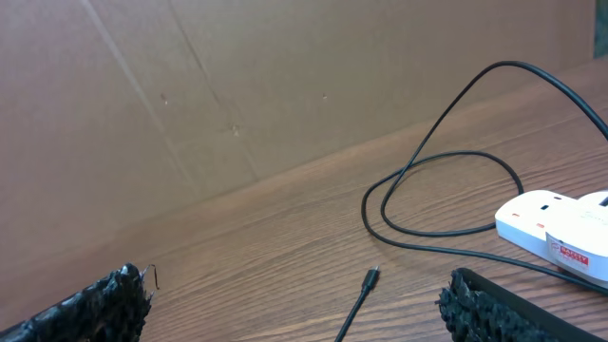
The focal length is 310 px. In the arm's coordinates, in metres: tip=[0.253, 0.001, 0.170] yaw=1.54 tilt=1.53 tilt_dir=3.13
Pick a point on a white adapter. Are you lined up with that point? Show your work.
White adapter: pixel (552, 223)
Going straight down, the gripper lands: below the picture
Offset right in the picture ≈ 0.161 m
Offset up in the picture ≈ 0.137 m
Picture right, in the arm's axes = (cos(yaw), sin(yaw)) = (cos(1.54), sin(1.54)) = (0.031, 1.000)
Picture up, in the arm's axes = (-sin(yaw), cos(yaw)) = (-1.000, 0.031)
Move = offset right × picture right + offset up × picture up = 0.161 × (0.031, 1.000) + 0.137 × (-1.000, 0.031) = (-0.132, 0.165) m
Goal = tip + move = (0.253, 0.001) + (-0.132, 0.165) = (0.121, 0.166) m
Length of the move = √((-0.132)² + 0.165²) = 0.211 m
Lined up (within 0.02 m)? 0.211 ≥ 0.02, so no
